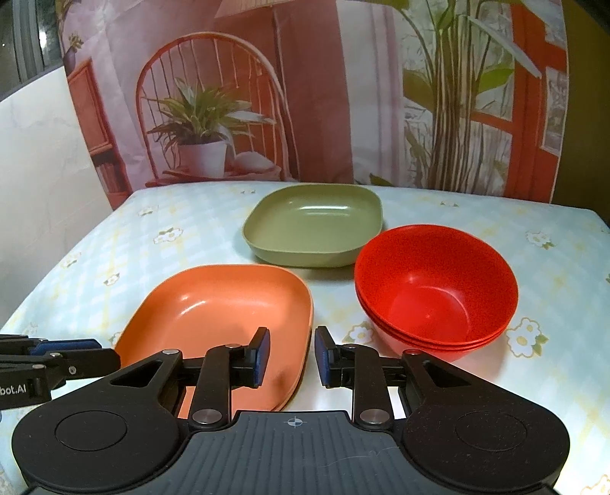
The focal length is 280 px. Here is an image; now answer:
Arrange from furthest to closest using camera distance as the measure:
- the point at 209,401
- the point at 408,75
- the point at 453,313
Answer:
the point at 408,75
the point at 453,313
the point at 209,401

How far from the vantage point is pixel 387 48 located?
32.7 centimetres

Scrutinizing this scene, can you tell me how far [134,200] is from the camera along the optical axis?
54.1cm

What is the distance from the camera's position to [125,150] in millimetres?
666

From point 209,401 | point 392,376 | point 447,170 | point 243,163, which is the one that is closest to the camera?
point 209,401

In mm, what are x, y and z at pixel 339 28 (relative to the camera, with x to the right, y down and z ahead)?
(76, -375, 329)

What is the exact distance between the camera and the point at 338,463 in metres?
0.043

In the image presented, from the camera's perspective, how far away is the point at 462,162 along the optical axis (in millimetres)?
397

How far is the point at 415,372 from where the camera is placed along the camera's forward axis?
7.3 cm

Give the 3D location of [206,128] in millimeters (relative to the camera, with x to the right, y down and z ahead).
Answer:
(-183, -296, 541)

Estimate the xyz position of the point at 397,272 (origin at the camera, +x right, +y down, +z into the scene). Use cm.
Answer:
(8.7, 0.5, 22.2)

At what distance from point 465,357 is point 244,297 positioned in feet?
0.595

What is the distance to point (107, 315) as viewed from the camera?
0.891 feet

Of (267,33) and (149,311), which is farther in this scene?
(267,33)

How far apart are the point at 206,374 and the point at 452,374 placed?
73 mm

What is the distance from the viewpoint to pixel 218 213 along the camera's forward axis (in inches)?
16.14

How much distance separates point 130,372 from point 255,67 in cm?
52.5

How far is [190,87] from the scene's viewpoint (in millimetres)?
484

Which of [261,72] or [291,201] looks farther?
[261,72]

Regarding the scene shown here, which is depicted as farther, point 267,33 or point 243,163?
point 243,163

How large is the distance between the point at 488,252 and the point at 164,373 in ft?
0.730

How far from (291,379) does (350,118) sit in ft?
1.419

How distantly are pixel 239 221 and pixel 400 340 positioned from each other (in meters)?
0.287
